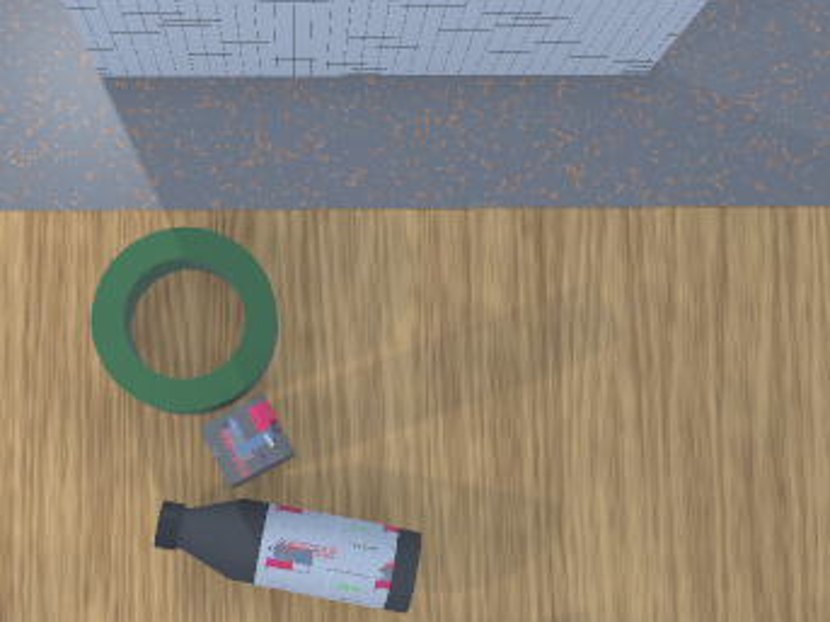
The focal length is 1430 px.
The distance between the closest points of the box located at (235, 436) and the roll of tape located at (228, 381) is 0.011 metres.
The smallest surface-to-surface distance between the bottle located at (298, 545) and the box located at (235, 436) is 0.007 metres.
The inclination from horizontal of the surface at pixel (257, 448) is 0 deg.
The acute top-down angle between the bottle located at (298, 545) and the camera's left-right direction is 10 deg.
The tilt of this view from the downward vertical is 9 deg.
